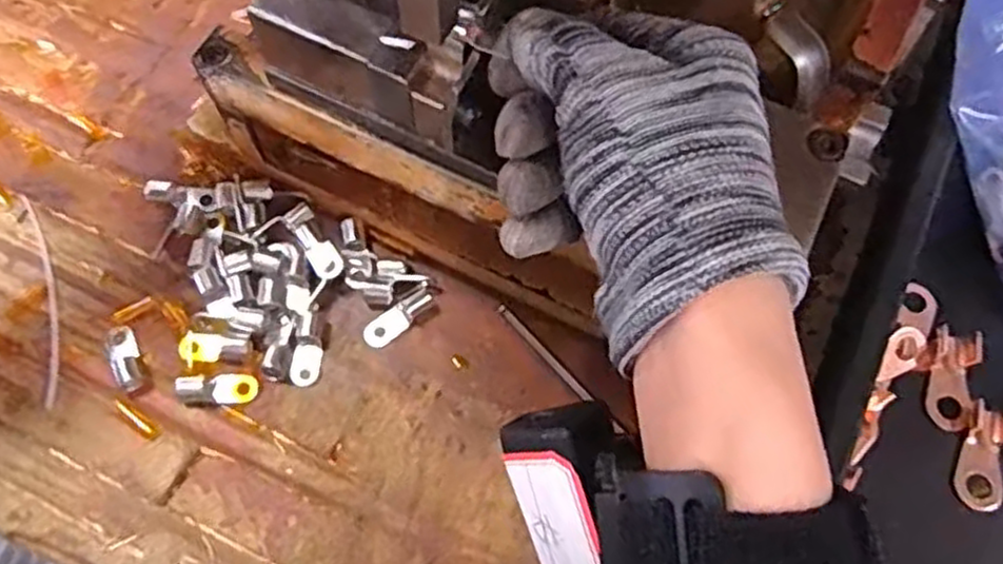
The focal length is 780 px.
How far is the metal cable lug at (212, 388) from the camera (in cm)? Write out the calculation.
Opposite edges: (174, 389), (260, 389)
Actual size ≈ 3.7 cm
Size in the image = 260 - 174 = 86 px
Depth = focal length × actual size / size in the image = 780 × 3.7 / 86 = 33.6 cm
